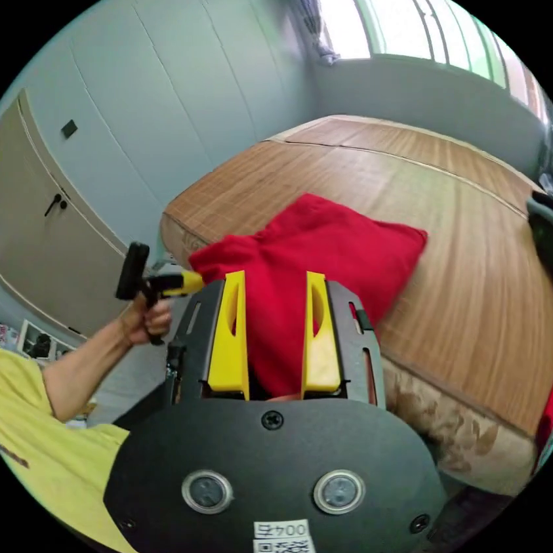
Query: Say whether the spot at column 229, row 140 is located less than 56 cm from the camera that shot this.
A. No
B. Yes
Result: A.
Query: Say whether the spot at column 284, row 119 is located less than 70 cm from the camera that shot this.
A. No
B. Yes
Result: A.
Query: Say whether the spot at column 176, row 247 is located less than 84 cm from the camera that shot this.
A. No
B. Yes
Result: B.
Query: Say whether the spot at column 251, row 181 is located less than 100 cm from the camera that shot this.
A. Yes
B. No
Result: A.
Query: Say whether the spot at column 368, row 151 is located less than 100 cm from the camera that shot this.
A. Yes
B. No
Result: A.
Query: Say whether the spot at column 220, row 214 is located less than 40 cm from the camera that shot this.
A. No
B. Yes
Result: A.
